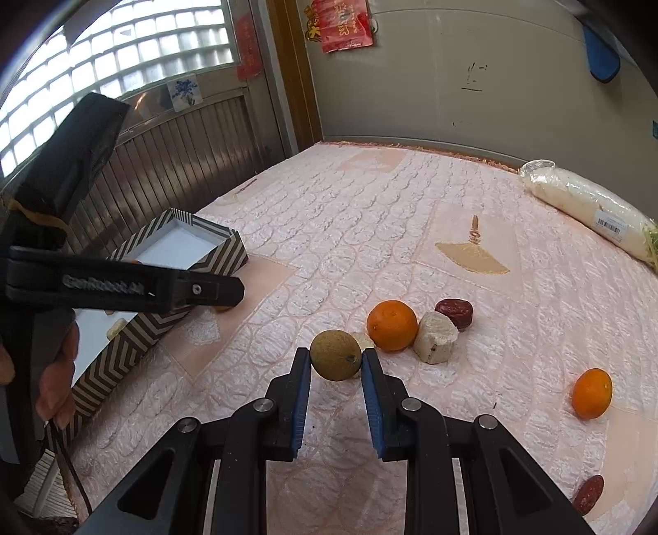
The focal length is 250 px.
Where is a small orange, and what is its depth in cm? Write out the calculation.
Pixel: (391, 324)
Edges: (374, 307), (410, 344)
Size in pixels = sqrt((410 - 374)^2 + (344 - 307)^2) = 52 px
Actual size: about 3.3 cm
Depth = focal length * actual size / size in pixels = 250 * 3.3 / 52 = 15.9 cm
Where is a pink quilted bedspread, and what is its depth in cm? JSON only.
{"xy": [344, 229], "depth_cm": 26.9}
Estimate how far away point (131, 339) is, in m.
0.169
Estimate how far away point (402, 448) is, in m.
0.063
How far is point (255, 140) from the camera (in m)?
0.584
